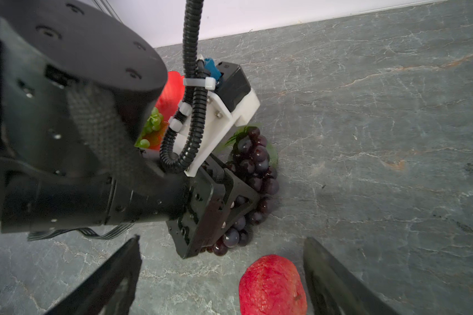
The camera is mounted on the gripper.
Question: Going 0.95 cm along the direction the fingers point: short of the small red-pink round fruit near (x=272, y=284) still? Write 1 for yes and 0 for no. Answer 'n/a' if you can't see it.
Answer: 1

